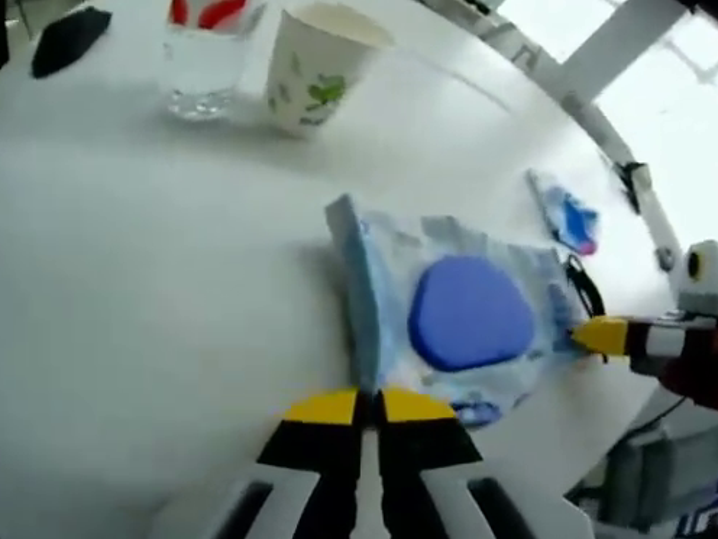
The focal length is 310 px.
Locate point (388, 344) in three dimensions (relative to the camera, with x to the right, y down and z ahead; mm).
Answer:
(14, 36, 144)

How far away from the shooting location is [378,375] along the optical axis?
13.2 cm

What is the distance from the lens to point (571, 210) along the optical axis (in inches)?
13.73

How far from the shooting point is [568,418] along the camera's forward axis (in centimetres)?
20.0

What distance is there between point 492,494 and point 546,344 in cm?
19.4

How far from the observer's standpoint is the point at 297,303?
146mm

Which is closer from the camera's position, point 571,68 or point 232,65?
point 232,65

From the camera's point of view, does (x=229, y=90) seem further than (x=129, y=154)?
Yes

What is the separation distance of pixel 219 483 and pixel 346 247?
0.403 feet

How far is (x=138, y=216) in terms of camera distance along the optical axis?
123 millimetres

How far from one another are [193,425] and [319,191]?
0.143 meters

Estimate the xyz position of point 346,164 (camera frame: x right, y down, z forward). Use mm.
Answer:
(-9, -71, 201)

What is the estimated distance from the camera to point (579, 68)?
6.415 feet

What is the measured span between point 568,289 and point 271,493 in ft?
0.855

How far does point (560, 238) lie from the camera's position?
31.6 cm

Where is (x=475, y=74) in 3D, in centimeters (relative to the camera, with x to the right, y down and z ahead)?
(22.8, -38.2, 48.5)

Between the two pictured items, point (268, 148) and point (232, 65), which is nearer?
point (232, 65)

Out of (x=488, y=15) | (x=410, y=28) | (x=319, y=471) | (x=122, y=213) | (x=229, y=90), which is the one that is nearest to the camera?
(x=319, y=471)

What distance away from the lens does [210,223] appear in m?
0.140

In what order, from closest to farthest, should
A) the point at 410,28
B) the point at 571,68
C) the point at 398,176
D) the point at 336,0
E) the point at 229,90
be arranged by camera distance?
the point at 229,90
the point at 398,176
the point at 336,0
the point at 410,28
the point at 571,68

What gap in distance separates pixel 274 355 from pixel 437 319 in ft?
0.294

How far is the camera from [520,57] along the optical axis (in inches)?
87.56

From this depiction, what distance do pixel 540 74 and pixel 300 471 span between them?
5.880ft
